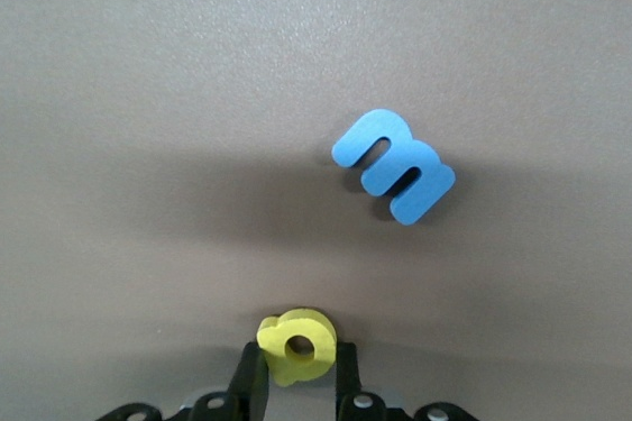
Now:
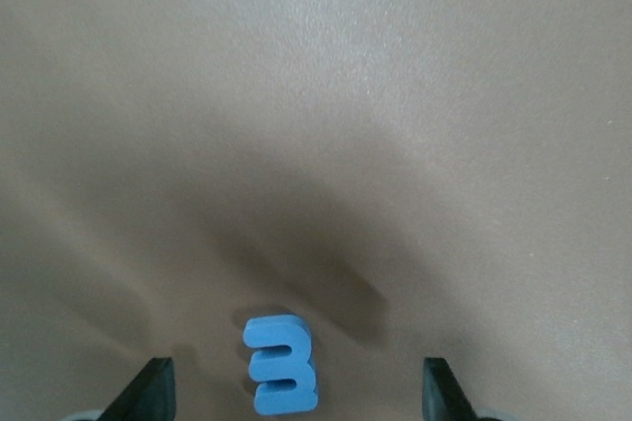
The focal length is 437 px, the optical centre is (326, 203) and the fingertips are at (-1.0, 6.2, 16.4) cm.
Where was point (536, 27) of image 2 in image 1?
out of view
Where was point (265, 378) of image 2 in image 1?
[387, 186]
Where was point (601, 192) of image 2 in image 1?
out of view
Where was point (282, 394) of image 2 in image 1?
[414, 189]
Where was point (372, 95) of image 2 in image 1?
out of view
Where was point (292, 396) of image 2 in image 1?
[425, 184]
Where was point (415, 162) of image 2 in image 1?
out of view
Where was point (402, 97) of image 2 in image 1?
out of view
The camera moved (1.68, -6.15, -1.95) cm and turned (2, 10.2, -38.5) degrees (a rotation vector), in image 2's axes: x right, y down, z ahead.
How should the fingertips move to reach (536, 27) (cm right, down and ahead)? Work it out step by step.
Same point in image 1: out of view, so can't triangulate
Depth by eye ≈ 14.8 cm
Right of the camera = (x − centre x) × depth ÷ focal length = (536 − 326) × 14.8 ÷ 437 = 7.1 cm
Down from the camera = (y − centre y) × depth ÷ focal length = (27 − 203) × 14.8 ÷ 437 = -6.0 cm
From the fingertips = (right, down, depth) − fingertips = (7.1, -6.0, 14.8) − (-1.0, 6.2, 16.4) = (8.1, -12.2, -1.6) cm
Between the fingers? no
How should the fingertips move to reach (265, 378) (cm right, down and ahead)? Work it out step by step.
Same point in image 1: (387, 186)
Lens distortion: small
Without the rotation = (387, 186) rotated by (-2, -10.2, 38.5) degrees = (307, 216)
Disparity in y = 216 − 378 = -162 px
Pixels from centre = 216 − 203 = 13 px
Depth = (focal length × move down − pixels from centre × move ahead) ÷ disparity = (437 × (-6.15) − 13 × (-1.95)) ÷ (-162) = (-2687.55 − (-25.35)) ÷ (-162) = -2662.2 ÷ (-162) = 16.4 cm
Right of the camera = (x − centre x) × depth ÷ focal length = (265 − 326) × 16.4 ÷ 437 = -2.3 cm
Down from the camera = (y − centre y) × depth ÷ focal length = (378 − 203) × 16.4 ÷ 437 = 6.6 cm
From the fingertips = (right, down, depth) − fingertips = (-2.3, 6.6, 16.4) − (-1.0, 6.2, 16.4) = (-1.3, 0.4, 0.0) cm
Between the fingers? yes
